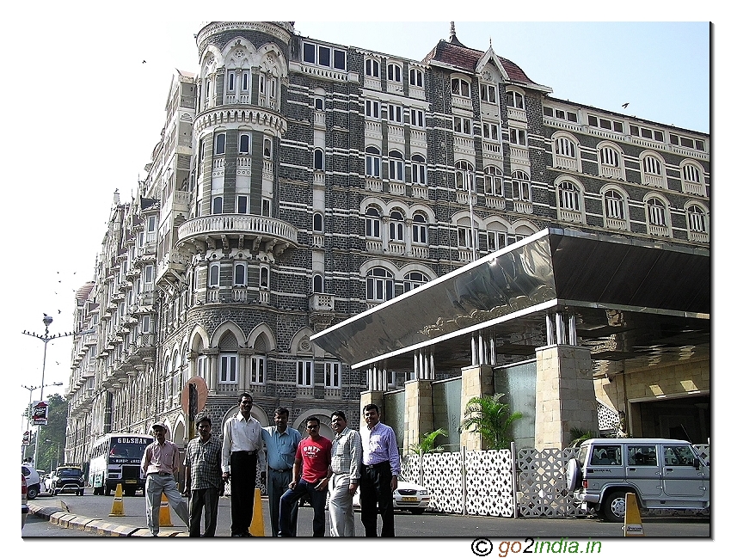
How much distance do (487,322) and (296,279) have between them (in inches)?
779

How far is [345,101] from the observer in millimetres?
43781

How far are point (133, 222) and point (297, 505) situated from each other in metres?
51.3

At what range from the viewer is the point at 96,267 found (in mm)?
79938

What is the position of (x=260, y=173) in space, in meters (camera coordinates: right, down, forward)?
(-5.23, -5.26, 40.28)

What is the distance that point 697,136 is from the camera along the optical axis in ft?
176

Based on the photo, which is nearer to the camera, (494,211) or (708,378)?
(708,378)

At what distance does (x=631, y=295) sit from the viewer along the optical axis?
19781 millimetres

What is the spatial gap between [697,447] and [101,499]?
21.9 metres

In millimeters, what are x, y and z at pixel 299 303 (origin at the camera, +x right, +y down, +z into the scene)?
(-3286, 1203, 40500)

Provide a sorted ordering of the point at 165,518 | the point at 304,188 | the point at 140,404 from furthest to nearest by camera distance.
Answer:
the point at 140,404 > the point at 304,188 > the point at 165,518

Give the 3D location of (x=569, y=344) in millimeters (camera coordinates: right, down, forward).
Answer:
(4940, 1581, 19609)

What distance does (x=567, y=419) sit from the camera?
62.1ft

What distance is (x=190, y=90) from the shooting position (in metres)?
45.8

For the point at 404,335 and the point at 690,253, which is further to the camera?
the point at 404,335

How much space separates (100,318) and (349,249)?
121 ft

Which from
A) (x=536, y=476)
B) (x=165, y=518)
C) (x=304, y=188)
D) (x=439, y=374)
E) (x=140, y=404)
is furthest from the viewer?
(x=140, y=404)

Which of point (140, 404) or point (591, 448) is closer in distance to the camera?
point (591, 448)

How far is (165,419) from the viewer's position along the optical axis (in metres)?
42.6

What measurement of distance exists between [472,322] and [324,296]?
59.8 feet

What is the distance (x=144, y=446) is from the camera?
121 ft

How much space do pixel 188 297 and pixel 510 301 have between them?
23685 millimetres

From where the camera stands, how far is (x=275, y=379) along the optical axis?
39.1 metres
